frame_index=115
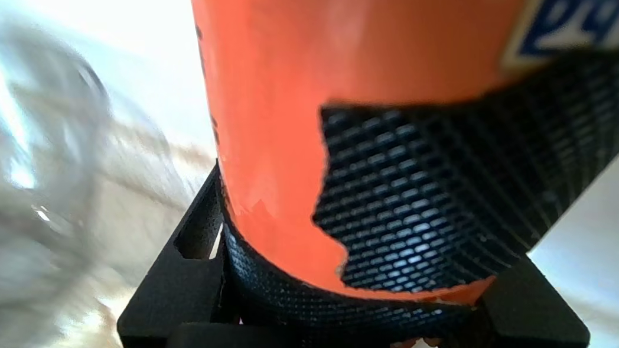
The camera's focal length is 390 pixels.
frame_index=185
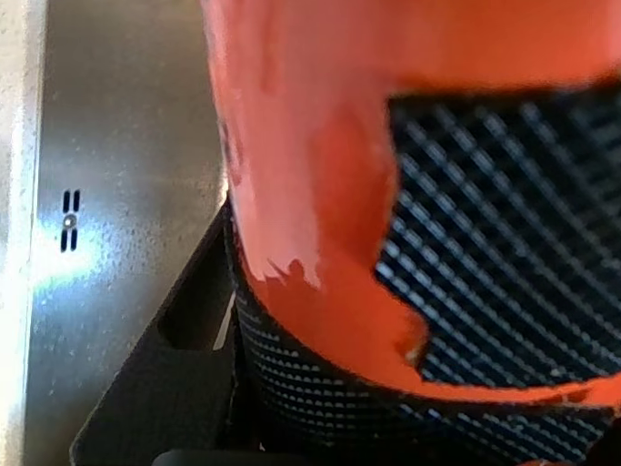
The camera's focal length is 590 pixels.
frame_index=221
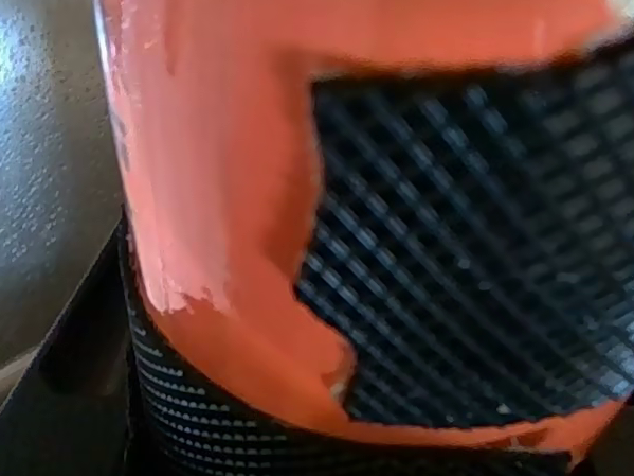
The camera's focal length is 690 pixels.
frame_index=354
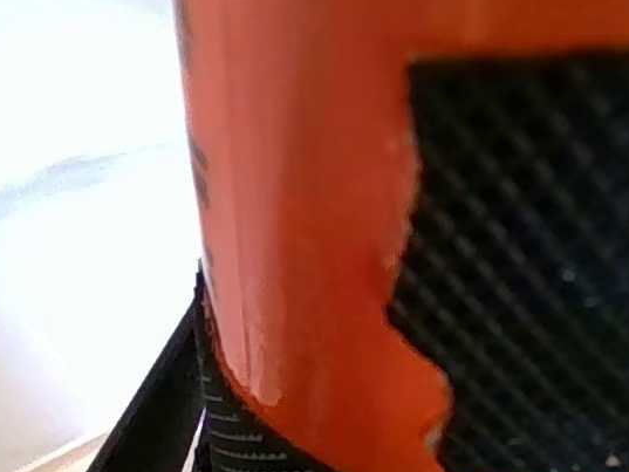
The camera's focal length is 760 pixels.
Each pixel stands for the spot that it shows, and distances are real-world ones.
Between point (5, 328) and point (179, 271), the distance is 10.9 cm.
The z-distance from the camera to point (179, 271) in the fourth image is 49.0 cm.
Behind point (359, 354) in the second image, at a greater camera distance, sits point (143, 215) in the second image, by 46.0 cm.
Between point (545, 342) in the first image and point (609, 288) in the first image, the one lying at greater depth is point (609, 288) in the first image.
